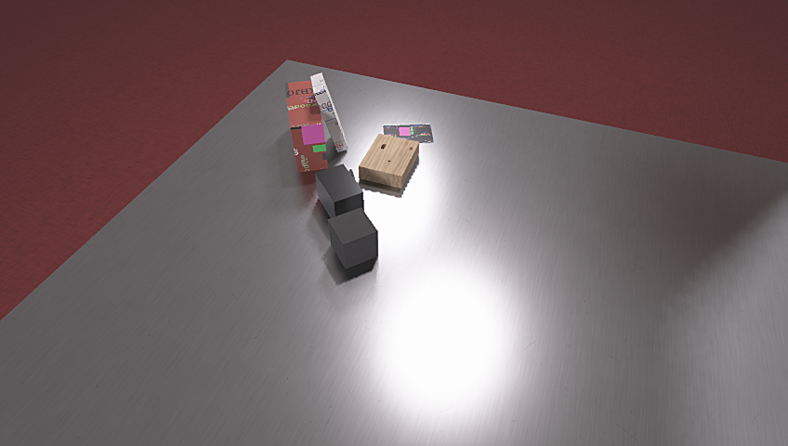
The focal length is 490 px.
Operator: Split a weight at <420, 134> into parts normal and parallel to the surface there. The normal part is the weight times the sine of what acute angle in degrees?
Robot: roughly 90 deg
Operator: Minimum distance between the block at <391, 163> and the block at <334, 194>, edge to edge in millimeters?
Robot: roughly 32 millimetres
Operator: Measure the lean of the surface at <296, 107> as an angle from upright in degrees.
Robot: roughly 90 deg
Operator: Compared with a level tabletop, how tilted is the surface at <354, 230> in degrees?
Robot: roughly 0 deg
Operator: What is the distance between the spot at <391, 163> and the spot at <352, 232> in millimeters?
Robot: roughly 182 millimetres
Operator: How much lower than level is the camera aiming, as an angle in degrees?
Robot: roughly 46 deg
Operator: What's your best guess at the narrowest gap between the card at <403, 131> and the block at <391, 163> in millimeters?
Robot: roughly 7 millimetres
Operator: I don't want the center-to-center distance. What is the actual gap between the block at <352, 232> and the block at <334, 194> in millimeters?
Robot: roughly 26 millimetres
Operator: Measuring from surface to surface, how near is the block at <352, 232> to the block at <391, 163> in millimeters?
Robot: roughly 107 millimetres
